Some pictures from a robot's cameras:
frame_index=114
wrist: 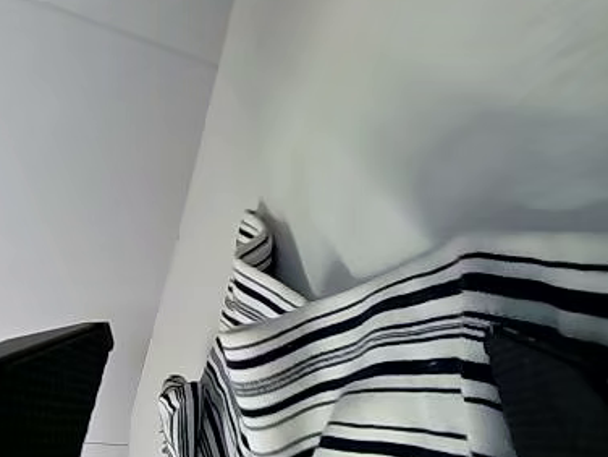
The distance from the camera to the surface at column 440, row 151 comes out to 17.1 cm.
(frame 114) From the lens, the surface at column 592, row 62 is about 12.3 cm away.
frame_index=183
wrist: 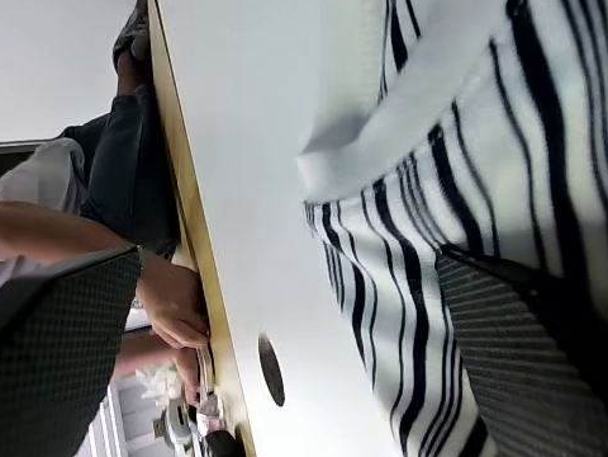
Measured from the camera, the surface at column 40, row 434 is 6.1 cm away.
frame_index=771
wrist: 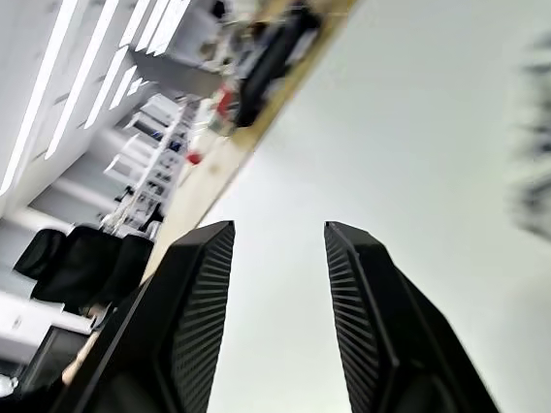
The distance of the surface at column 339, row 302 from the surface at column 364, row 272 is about 1.8 cm.
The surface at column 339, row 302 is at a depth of 7.7 cm.
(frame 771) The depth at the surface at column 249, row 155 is 47.2 cm.
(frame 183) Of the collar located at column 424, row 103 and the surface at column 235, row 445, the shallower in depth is the collar located at column 424, row 103.
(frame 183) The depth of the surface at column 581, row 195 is 7.5 cm.
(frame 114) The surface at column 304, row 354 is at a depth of 18.2 cm.
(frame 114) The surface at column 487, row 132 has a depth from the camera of 15.1 cm.
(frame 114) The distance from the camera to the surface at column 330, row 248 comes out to 21.9 cm.
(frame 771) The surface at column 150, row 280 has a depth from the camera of 6.4 cm.
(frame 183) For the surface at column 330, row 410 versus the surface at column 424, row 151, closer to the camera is the surface at column 424, row 151.
